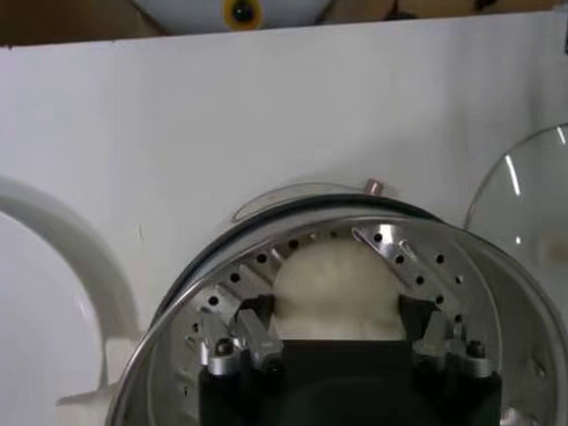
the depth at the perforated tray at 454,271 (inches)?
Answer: 11.1 in
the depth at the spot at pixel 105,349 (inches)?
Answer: 16.6 in
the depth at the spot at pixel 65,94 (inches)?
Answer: 14.8 in
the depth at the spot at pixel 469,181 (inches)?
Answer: 16.7 in
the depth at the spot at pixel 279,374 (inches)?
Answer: 5.7 in
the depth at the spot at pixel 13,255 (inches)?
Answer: 15.3 in
